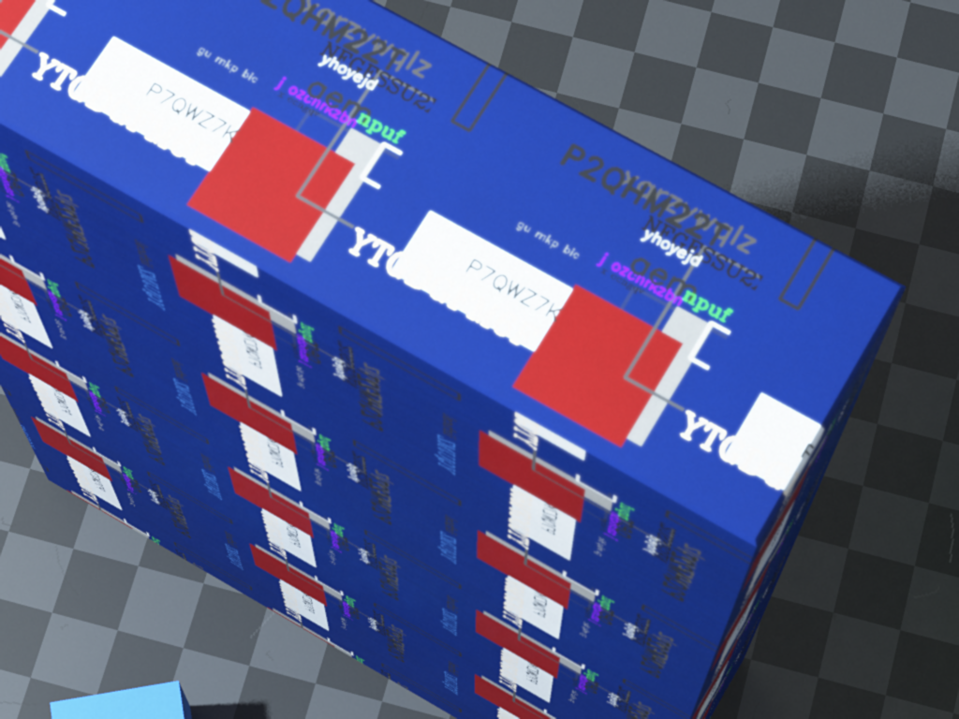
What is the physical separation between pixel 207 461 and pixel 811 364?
0.652ft

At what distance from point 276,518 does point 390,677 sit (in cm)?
10.9

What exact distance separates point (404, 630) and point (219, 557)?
70 millimetres

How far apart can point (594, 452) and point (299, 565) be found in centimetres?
22.1

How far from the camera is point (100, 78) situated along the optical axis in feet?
1.55

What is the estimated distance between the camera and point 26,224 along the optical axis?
51.9 centimetres

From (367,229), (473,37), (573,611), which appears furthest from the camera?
(473,37)

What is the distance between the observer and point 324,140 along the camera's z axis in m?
0.47

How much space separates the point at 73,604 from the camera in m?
0.73

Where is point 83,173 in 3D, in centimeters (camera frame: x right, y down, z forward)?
(-6.9, -3.2, 46.9)

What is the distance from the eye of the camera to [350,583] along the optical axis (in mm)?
645

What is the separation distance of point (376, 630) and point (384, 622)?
15mm

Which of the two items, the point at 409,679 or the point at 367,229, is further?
the point at 409,679

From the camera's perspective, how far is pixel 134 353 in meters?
0.56

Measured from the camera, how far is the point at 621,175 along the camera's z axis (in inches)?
18.37

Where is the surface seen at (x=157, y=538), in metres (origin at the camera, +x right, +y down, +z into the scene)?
(-0.087, 0.049, 0.730)

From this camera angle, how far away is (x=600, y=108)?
78.2cm

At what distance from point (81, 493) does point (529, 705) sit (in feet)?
0.50

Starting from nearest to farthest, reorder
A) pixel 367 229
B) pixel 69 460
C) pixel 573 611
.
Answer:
pixel 367 229 → pixel 573 611 → pixel 69 460

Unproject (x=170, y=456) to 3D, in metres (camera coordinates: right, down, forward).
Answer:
(-0.072, 0.023, 0.631)

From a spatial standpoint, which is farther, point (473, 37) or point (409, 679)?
point (473, 37)

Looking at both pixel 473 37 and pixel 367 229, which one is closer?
pixel 367 229

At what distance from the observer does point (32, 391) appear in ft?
2.14
